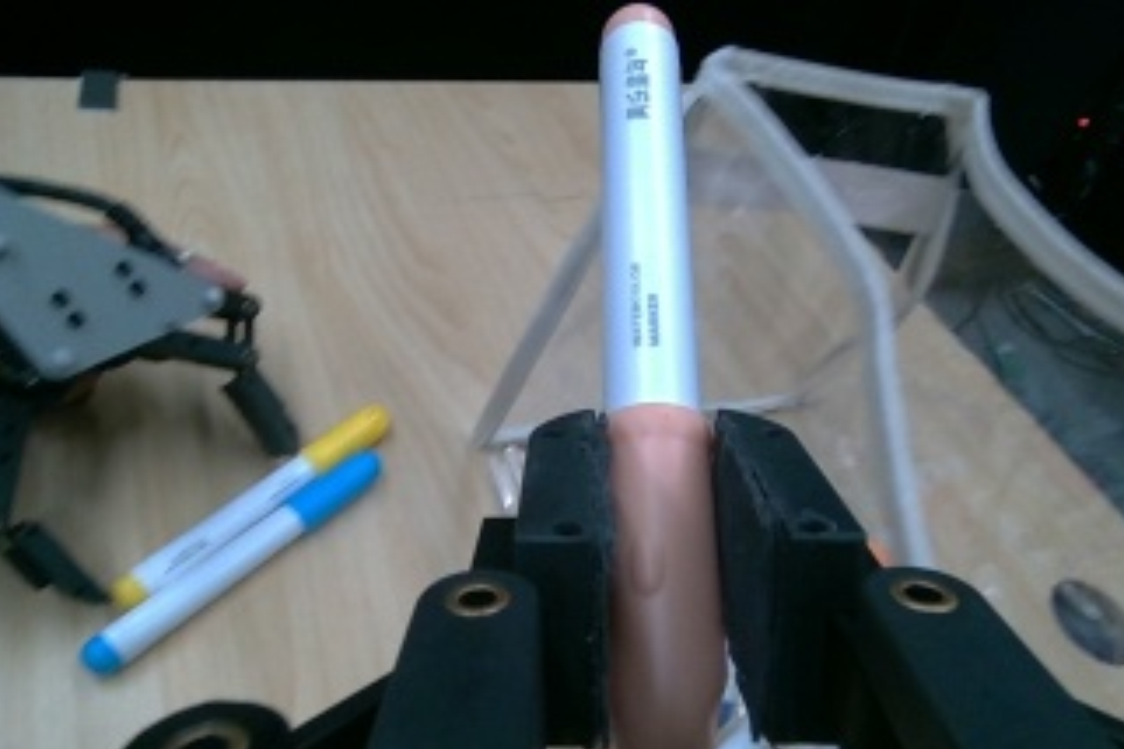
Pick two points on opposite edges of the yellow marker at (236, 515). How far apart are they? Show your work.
True size ~ 13.4 cm
Edge pixels: (113, 599), (388, 412)
Size in pixels = sqrt((388 - 113)**2 + (599 - 412)**2) = 333 px
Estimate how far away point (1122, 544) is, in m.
0.448
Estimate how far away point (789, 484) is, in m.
0.081
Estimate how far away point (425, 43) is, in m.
1.199
